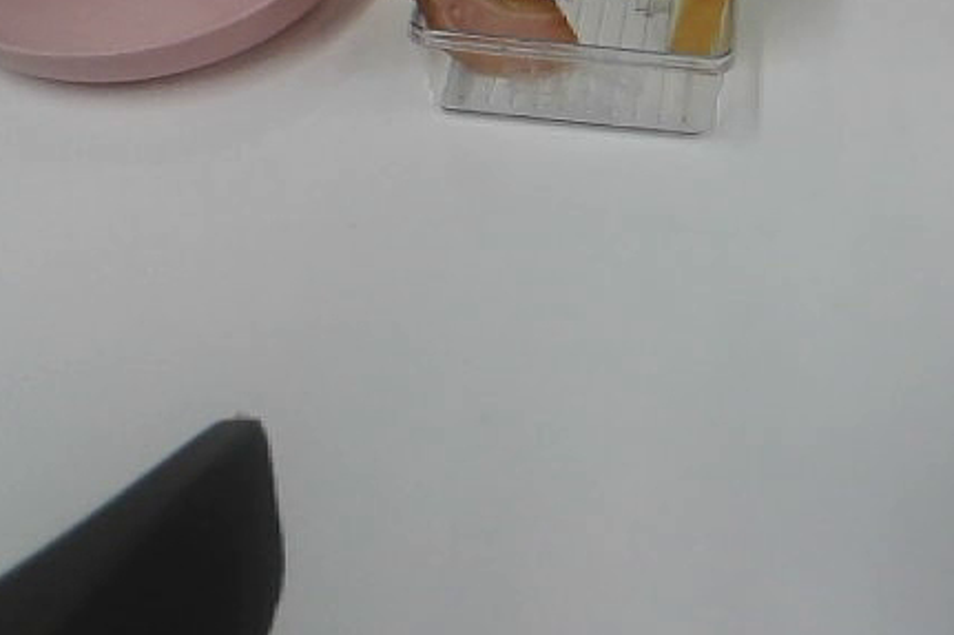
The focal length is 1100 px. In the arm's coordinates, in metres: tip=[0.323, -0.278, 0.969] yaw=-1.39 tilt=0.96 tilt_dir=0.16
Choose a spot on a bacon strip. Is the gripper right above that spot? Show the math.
Bacon strip: pixel (457, 1)
Spot straight below the gripper: below the picture
Offset right in the picture ≈ -0.055 m
Offset up in the picture ≈ 0.290 m
Picture right, in the arm's axes = (cos(yaw), sin(yaw)) = (cos(-1.39), sin(-1.39)) = (0.180, -0.984)
Picture up, in the arm's axes = (-sin(yaw), cos(yaw)) = (0.984, 0.180)
Move = offset right × picture right + offset up × picture up = -0.055 × (0.180, -0.984) + 0.290 × (0.984, 0.180) = (0.275, 0.106) m
New position = tip + move = (0.323, -0.278) + (0.275, 0.106) = (0.598, -0.172) m
Length of the move = √(0.275² + 0.106²) = 0.295 m
Lined up (within 0.02 m)? 0.295 ≥ 0.02, so no
